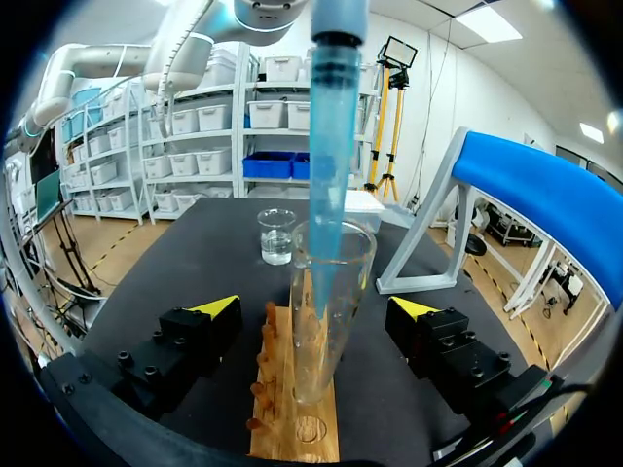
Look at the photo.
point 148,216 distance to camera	6.6 ft
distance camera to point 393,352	0.7 ft
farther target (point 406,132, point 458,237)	Point 406,132
